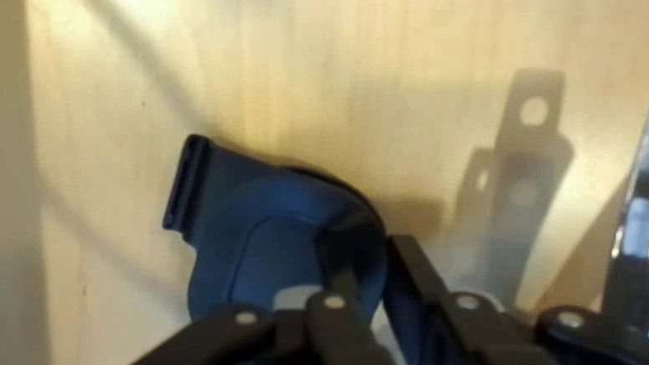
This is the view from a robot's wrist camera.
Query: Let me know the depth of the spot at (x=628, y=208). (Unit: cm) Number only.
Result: 15.7
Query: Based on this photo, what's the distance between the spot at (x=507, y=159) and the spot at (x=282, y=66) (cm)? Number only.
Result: 7.1
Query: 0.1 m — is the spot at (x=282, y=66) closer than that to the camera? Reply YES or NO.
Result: NO.
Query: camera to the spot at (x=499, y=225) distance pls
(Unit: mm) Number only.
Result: 191
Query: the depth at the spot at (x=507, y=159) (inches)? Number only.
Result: 7.4
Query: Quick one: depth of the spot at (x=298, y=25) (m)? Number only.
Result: 0.176
